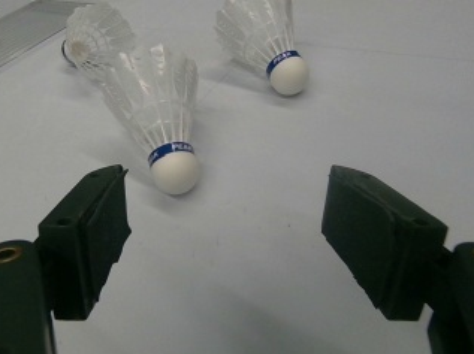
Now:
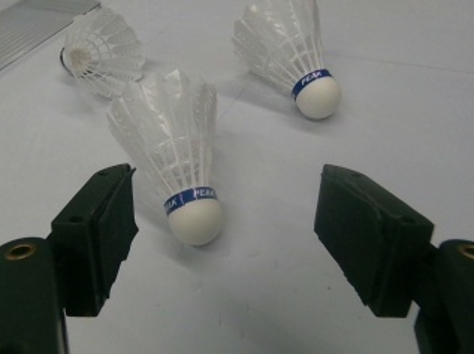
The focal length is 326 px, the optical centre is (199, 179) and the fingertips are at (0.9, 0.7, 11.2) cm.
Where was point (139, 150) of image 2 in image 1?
[127, 112]
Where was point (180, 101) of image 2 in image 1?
[163, 70]
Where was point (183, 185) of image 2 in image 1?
[164, 141]
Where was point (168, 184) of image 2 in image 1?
[151, 140]
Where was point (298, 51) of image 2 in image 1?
[271, 35]
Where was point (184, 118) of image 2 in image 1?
[166, 85]
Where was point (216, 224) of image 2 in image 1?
[192, 176]
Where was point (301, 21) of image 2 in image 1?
[273, 10]
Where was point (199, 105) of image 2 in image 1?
[180, 75]
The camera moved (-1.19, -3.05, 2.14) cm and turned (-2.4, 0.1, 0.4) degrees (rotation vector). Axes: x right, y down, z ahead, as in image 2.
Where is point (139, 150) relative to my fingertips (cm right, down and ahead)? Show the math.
Same point in image 1: (127, 112)
Lens distortion: small
With the camera's turn undone = (127, 112) rotated by (2.4, -0.1, -0.4) degrees = (125, 98)
Parallax in y = 98 − 150 = -52 px
Pixels from centre = 98 − 179 = -81 px
Depth = (focal length × move down − pixels from centre × move ahead) / parallax = (326 × (-3.05) − (-81) × 2.14) / (-52) = (-994.3 − (-173.34)) / (-52) = -820.96 / (-52) = 15.8 cm
Right of the camera = (x − centre x) × depth / focal length = (139 − 199) × 15.8 / 326 = -2.9 cm
Down from the camera = (y − centre y) × depth / focal length = (150 − 179) × 15.8 / 326 = -1.4 cm
From the fingertips = (right, down, depth) − fingertips = (-2.9, -1.4, 15.8) − (0.9, 0.7, 11.2) = (-3.8, -2.1, 4.6) cm
Between the fingers? no
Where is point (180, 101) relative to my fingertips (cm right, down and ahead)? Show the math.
Same point in image 1: (163, 70)
Lens distortion: small
With the camera's turn undone = (163, 70) rotated by (2.4, -0.1, -0.4) degrees = (161, 55)
Parallax in y = 55 − 101 = -46 px
Pixels from centre = 55 − 179 = -124 px
Depth = (focal length × move down − pixels from centre × move ahead) / parallax = (326 × (-3.05) − (-124) × 2.14) / (-46) = (-994.3 − (-265.36)) / (-46) = -728.94 / (-46) = 15.8 cm
Right of the camera = (x − centre x) × depth / focal length = (180 − 199) × 15.8 / 326 = -0.9 cm
Down from the camera = (y − centre y) × depth / focal length = (101 − 179) × 15.8 / 326 = -3.8 cm
From the fingertips = (right, down, depth) − fingertips = (-0.9, -3.8, 15.8) − (0.9, 0.7, 11.2) = (-1.8, -4.5, 4.6) cm
Between the fingers? no
